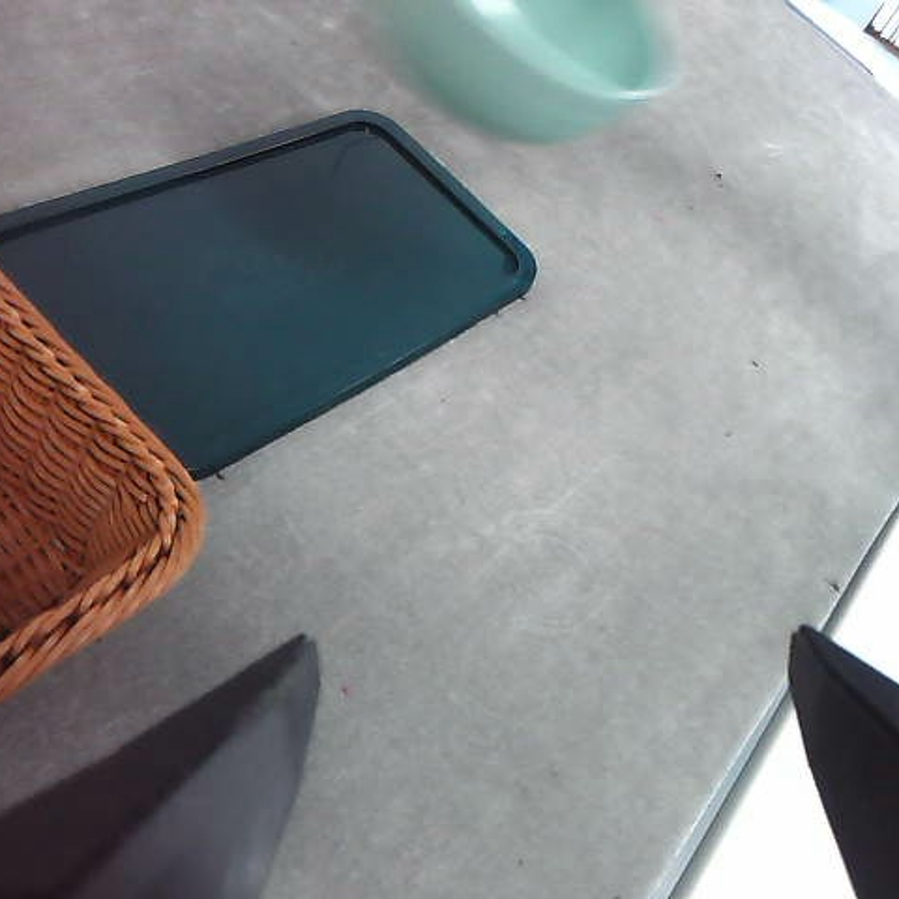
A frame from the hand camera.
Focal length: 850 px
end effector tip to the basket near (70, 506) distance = 0.271 m
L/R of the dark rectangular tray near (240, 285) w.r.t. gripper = left
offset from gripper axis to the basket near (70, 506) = left: 0.184 m, down: 0.061 m
